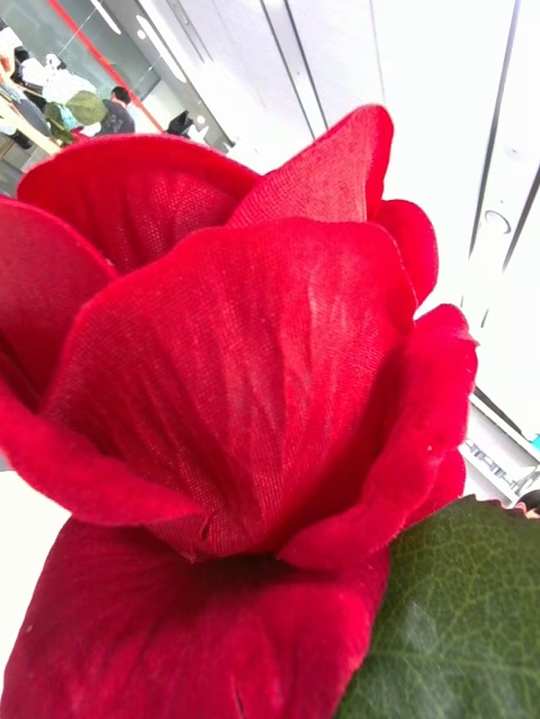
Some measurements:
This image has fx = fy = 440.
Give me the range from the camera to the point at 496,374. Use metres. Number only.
5.01
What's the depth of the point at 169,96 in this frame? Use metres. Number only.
5.94
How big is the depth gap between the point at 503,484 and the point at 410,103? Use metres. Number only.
1.68
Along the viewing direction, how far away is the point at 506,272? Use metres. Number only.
3.73
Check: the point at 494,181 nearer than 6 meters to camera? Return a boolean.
true
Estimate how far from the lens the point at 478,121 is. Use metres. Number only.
2.65
